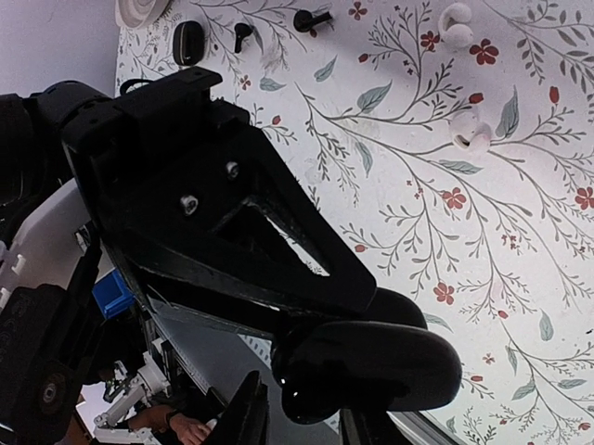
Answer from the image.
With respect to the fingers, the small black case at (188,36) is located on the left.
Aligning the fingers with the small black case at (188,36), as seen in the wrist camera, takes a vertical move of 14.4 cm up.
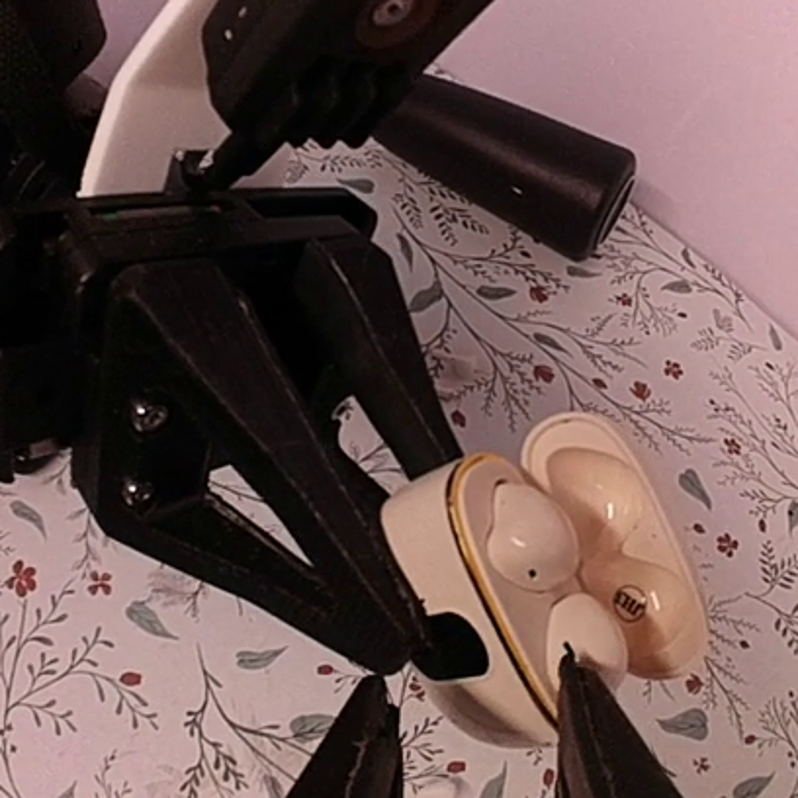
Aligning the fingers with the pale earbud at (532,546), as seen in the wrist camera, takes a vertical move of 2.1 cm up.
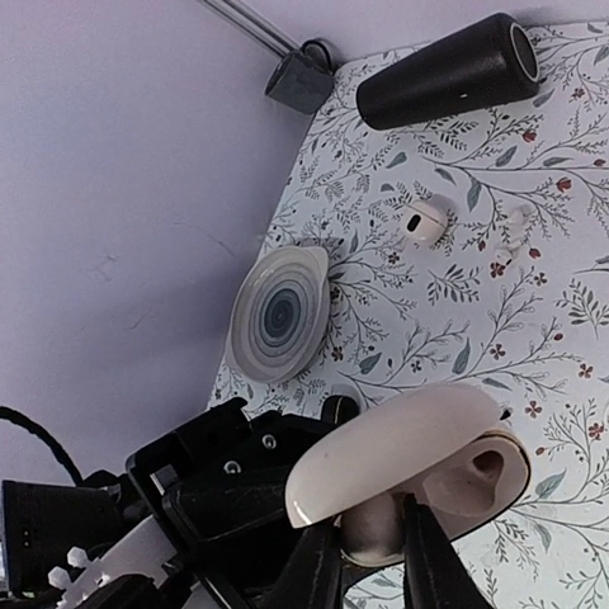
Aligning the fingers with the black cylinder at (484,66), as seen in the wrist camera, takes a vertical move of 13.9 cm up.
